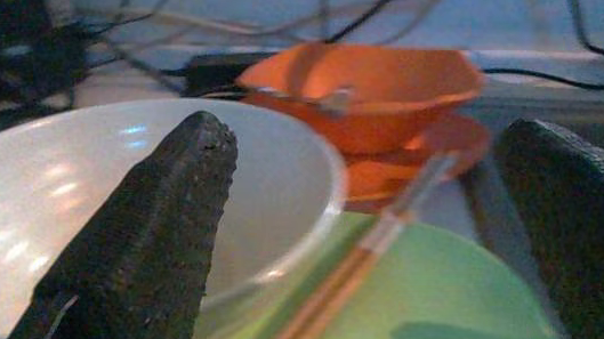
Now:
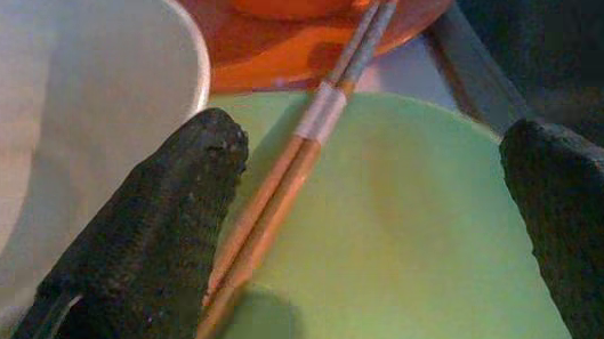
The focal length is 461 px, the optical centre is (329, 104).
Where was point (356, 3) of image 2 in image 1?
[407, 147]
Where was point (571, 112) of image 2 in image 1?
out of view
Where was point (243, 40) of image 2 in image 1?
hidden
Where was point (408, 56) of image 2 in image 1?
[443, 195]
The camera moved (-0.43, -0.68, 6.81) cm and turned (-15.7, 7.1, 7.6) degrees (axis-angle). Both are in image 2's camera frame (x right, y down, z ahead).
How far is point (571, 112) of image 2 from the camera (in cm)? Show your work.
In image 1: out of view, so can't triangulate
Depth by eye ≈ 45.2 cm
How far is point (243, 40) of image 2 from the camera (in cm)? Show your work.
In image 1: hidden, so can't triangulate
Depth by eye ≈ 26.7 cm
